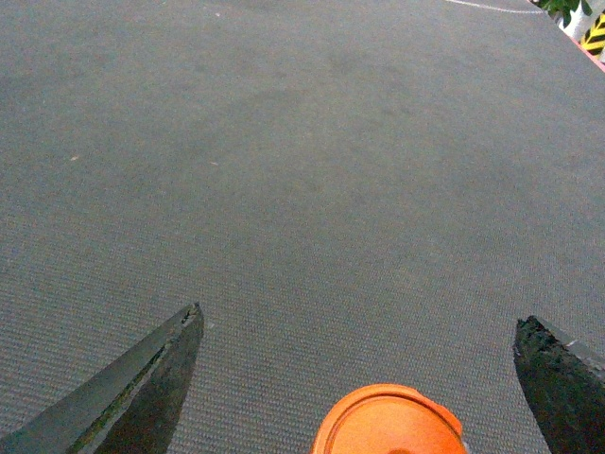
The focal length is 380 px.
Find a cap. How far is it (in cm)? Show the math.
Pixel: (390, 422)
Endpoints: (324, 418), (457, 418)
Apparent size = 457 - 324 = 133 px
Real size ~ 3.6 cm
Depth = focal length * real size / apparent size = 380 * 3.6 / 133 = 10.3 cm
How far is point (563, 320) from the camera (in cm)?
23.1
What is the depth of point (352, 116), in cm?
39.8
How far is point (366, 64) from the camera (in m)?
0.519
